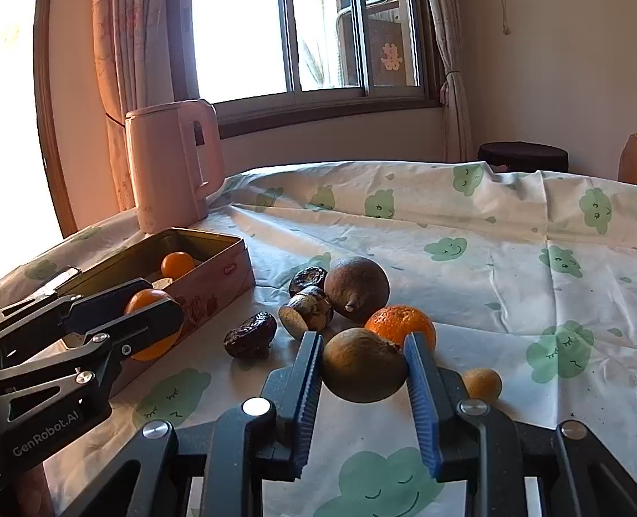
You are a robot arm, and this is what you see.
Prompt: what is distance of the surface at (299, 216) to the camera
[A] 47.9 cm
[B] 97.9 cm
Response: [A]

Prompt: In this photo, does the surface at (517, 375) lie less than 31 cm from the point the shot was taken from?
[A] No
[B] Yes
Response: [B]

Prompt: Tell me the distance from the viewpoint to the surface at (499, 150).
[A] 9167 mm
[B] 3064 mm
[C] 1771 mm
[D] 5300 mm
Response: [C]

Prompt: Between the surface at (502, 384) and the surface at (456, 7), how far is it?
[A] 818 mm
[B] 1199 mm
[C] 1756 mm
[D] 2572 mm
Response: [D]

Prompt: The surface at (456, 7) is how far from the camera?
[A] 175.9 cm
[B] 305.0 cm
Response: [A]

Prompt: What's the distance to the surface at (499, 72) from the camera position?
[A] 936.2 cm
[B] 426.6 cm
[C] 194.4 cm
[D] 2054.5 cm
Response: [C]

